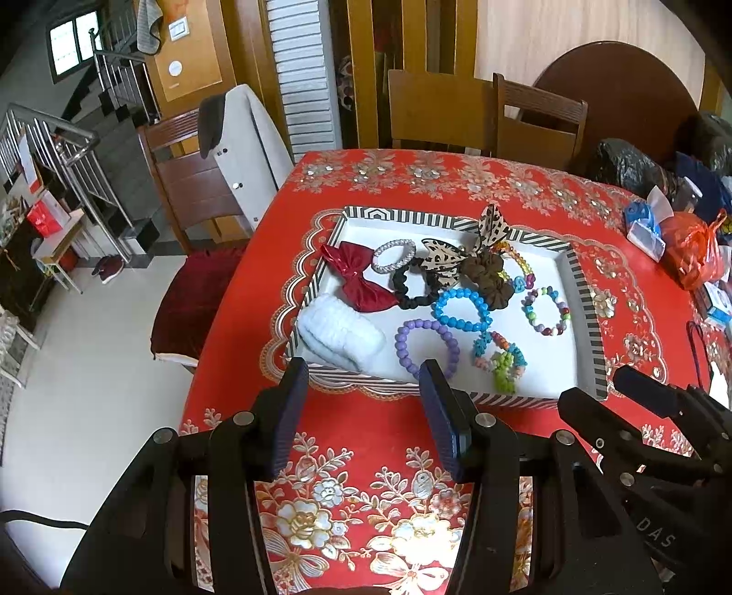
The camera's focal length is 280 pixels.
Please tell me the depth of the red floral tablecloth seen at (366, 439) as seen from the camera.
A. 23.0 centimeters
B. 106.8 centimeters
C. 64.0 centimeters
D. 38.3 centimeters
A

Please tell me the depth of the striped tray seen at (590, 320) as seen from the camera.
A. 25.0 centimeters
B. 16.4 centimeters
A

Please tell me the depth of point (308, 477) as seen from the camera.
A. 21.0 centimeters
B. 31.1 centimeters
A

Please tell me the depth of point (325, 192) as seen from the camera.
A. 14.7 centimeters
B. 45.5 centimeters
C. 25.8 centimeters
B

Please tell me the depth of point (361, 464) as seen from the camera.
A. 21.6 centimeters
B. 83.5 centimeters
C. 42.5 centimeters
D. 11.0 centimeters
A

